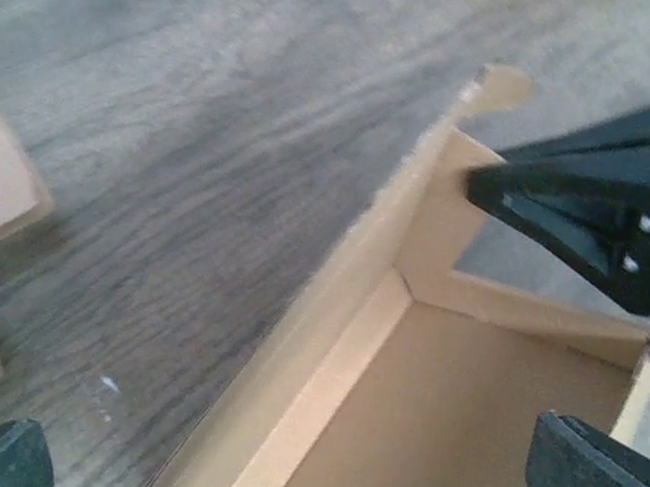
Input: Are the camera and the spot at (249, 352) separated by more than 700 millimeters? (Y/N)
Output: N
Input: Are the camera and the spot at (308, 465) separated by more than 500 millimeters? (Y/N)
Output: N
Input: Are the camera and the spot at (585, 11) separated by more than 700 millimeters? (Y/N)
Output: N
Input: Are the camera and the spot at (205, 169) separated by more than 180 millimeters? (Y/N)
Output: Y
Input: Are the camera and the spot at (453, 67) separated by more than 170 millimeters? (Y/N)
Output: Y
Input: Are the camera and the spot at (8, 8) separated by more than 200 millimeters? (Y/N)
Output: Y
